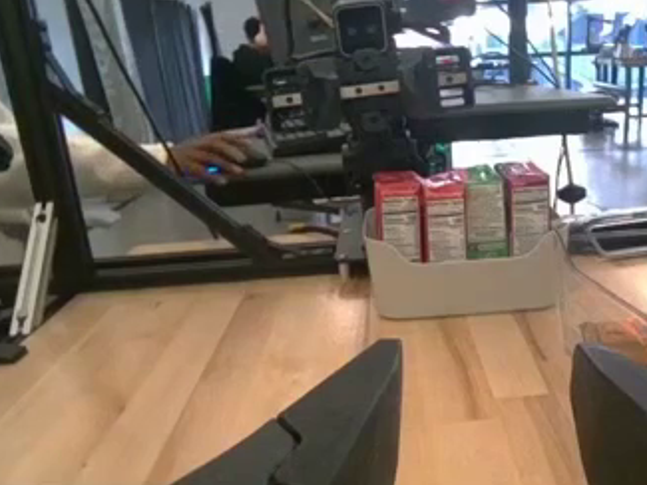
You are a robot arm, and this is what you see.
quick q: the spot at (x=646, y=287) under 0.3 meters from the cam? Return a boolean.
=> false
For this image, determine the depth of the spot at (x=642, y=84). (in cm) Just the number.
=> 439.0
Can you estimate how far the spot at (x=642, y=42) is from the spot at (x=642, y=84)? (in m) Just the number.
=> 0.293
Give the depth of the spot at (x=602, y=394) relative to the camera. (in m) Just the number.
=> 0.084
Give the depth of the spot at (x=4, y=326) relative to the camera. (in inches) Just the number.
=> 28.5
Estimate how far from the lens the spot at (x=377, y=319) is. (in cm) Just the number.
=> 62.3
